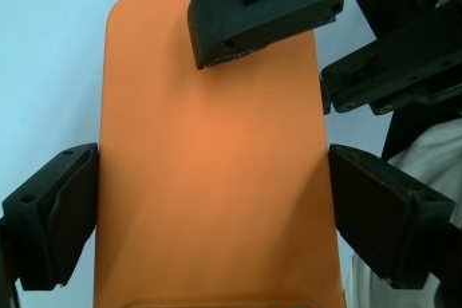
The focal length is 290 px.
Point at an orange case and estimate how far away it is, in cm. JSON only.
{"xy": [216, 251], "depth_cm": 7.9}
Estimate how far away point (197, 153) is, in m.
0.084
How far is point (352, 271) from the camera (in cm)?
26.1
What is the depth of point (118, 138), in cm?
8.5
